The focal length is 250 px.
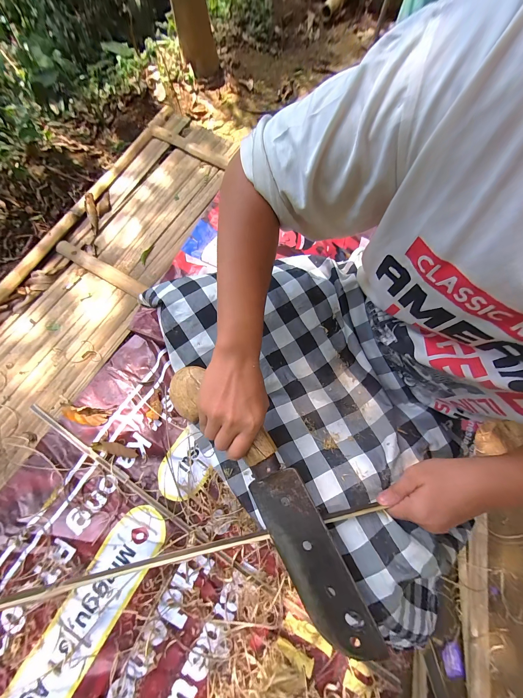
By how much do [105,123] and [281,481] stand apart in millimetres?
2070

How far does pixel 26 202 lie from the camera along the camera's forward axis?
4.046ft

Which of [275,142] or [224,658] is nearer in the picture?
[275,142]

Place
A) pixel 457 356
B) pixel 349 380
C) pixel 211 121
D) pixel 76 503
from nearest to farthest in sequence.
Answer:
1. pixel 457 356
2. pixel 349 380
3. pixel 76 503
4. pixel 211 121

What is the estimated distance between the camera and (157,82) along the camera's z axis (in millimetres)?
1499

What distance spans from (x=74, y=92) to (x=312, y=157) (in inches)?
91.09

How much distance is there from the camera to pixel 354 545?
31.0cm

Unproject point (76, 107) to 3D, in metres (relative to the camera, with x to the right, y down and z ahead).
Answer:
(-1.143, -1.490, 1.558)

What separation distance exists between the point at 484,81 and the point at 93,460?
0.722m

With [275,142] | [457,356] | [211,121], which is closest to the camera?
[275,142]

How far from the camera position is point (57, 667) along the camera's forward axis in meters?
0.432

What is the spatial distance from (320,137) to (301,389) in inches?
12.49

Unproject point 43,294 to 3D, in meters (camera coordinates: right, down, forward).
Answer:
(-0.558, -0.138, 0.645)

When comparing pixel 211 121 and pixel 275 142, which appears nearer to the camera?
pixel 275 142

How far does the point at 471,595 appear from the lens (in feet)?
2.765

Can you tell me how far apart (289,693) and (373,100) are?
794mm

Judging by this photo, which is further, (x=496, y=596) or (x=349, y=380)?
(x=496, y=596)

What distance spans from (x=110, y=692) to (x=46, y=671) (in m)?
0.114

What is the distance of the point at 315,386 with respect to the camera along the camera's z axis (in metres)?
0.399

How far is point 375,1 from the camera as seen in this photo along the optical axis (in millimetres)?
1695

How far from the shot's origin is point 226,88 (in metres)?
1.489

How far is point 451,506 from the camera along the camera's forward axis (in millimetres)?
278

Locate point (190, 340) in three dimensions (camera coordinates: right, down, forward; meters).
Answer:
(-0.109, -0.014, 0.385)
